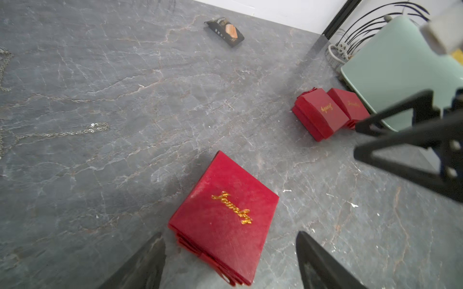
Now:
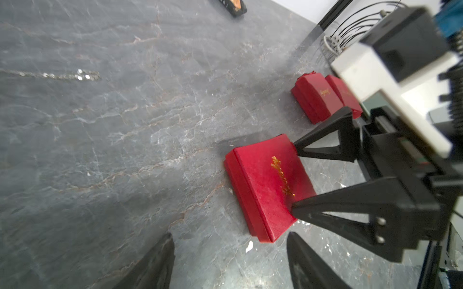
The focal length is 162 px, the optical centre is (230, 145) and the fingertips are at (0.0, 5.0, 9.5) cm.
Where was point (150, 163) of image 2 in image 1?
[150, 201]
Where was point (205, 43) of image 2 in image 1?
[203, 78]
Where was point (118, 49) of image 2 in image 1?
[125, 99]
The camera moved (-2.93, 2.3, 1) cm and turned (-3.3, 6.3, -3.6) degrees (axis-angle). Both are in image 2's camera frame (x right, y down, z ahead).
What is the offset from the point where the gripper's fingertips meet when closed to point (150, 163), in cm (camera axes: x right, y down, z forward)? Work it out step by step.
Match in image 1: (150, 201)
Lens distortion: small
Corrected for the turn = (150, 201) rotated by (3.3, -6.3, 3.6) degrees = (125, 188)
Disparity in x = 125 - 150 = -25 px
Pixels from centre = 125 - 230 = -105 px
Depth = (focal length * move right - pixels from centre * move ahead) / disparity = (162 * (-2.93) - (-105) * 1) / (-25) = (-474.66 - (-105)) / (-25) = -369.66 / (-25) = 14.8 cm
Right of the camera = (x - centre x) * depth / focal length = (150 - 230) * 14.8 / 162 = -7.3 cm
Down from the camera = (y - centre y) * depth / focal length = (163 - 145) * 14.8 / 162 = 1.6 cm
Offset = (right, down, depth) - fingertips = (-7.3, 1.6, 14.8) - (0.0, 5.0, 9.5) = (-7.3, -3.4, 5.3) cm
Is that point where the fingertips would close? no
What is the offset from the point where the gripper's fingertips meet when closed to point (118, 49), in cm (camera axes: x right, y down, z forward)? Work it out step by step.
Match in image 1: (125, 99)
Lens distortion: small, but non-square pixels can throw off triangulation
Depth ~ 17.7 cm
Right of the camera ~ -12.2 cm
Down from the camera ~ -9.8 cm
Offset = (right, down, depth) - fingertips = (-12.2, -9.8, 17.7) - (0.0, 5.0, 9.5) = (-12.2, -14.8, 8.2) cm
Is that point where the fingertips would close? no
